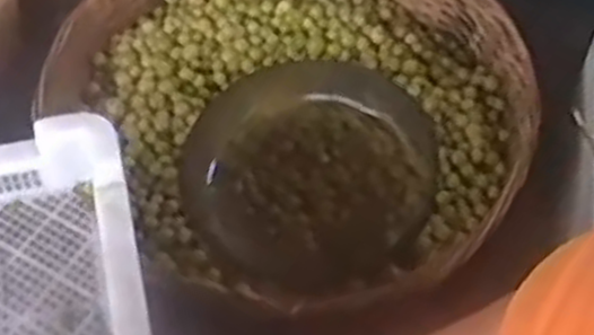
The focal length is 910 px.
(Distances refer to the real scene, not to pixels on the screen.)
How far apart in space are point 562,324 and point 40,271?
0.48 meters

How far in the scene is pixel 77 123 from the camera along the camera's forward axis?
68.9 centimetres

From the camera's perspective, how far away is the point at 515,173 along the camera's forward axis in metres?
0.88

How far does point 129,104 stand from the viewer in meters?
0.96

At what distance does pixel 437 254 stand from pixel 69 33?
47.5cm

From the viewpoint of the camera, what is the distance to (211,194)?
0.89m

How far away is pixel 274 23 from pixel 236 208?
25.4cm

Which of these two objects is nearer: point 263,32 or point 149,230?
point 149,230

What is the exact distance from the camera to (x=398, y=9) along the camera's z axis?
1.09 m

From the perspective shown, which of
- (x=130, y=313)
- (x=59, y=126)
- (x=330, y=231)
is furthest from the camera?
(x=330, y=231)

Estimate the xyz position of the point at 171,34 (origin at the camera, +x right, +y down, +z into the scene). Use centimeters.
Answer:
(-14.5, -15.3, 103.5)

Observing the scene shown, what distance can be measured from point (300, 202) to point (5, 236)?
293mm

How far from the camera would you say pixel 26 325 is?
2.142 feet

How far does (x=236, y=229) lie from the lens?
876mm

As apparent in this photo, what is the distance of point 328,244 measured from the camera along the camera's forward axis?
850 mm

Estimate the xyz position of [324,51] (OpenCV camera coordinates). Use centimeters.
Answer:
(3.1, -13.0, 100.8)

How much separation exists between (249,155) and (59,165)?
278 millimetres

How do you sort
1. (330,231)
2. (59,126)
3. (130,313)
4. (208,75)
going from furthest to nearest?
(208,75), (330,231), (59,126), (130,313)

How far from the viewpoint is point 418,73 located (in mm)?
962

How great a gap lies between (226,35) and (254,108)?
13.5 cm

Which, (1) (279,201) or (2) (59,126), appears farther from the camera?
(1) (279,201)

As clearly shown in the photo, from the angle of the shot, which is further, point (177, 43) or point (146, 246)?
point (177, 43)

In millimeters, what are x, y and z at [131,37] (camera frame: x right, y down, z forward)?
(-192, -151, 1046)
